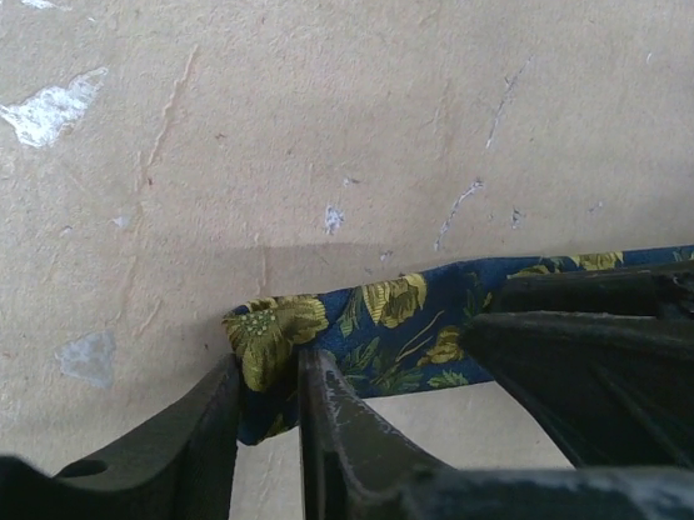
Guess how far pixel (459,131) is from the lens.
A) 3 inches
B) 5 inches
C) 11 inches
D) 7 inches
D
Guess how far pixel (488,311) is from the lens.
A) 5 inches
B) 4 inches
C) 7 inches
D) 3 inches
C
Guess how far pixel (635,159) is from the lens.
A) 9 inches
B) 5 inches
A
Guess how far pixel (425,258) is from the lens.
A) 14 inches
B) 7 inches
B
Guess how far pixel (194,473) is from the lens.
A) 3 inches
B) 2 inches
A
Guess how far pixel (662,378) is from the lens.
A) 22 inches
B) 5 inches
C) 46 inches
D) 10 inches
B
